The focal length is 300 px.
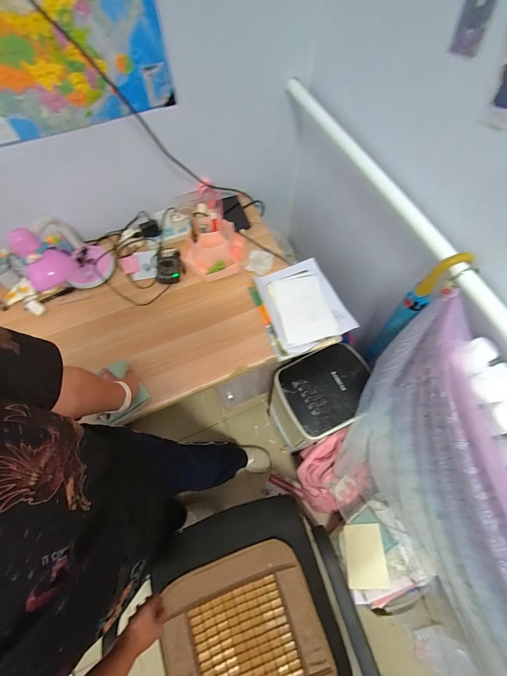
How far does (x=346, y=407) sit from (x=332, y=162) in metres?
0.783

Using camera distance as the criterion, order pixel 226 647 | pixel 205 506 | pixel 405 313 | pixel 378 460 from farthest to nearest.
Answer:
1. pixel 205 506
2. pixel 378 460
3. pixel 226 647
4. pixel 405 313

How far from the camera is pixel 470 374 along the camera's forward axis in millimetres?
565

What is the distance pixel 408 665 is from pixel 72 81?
2001mm

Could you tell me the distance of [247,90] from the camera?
745 millimetres

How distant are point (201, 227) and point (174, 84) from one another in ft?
1.061

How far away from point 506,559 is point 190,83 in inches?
49.49

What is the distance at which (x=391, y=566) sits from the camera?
0.999 meters

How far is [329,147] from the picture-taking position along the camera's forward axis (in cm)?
92.5

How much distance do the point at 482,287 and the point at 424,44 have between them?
52.2cm

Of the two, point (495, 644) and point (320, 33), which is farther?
point (495, 644)

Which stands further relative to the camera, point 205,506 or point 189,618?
point 205,506

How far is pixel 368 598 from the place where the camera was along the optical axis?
3.261ft

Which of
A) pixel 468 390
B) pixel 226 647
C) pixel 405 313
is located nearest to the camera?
pixel 468 390

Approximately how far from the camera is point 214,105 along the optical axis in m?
0.778

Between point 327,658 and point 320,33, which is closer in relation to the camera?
point 320,33

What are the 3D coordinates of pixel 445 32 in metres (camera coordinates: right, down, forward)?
(0.383, -0.608, 0.596)

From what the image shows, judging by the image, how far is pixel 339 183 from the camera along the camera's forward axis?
104.1 centimetres

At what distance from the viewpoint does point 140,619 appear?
52.6 centimetres

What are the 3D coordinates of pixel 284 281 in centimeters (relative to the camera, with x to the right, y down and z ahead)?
(8.9, -16.3, 86.4)

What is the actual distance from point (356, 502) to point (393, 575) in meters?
0.245

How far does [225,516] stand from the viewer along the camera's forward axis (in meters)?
0.919

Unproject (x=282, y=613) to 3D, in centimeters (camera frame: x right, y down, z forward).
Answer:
(7.7, 74.4, 80.7)
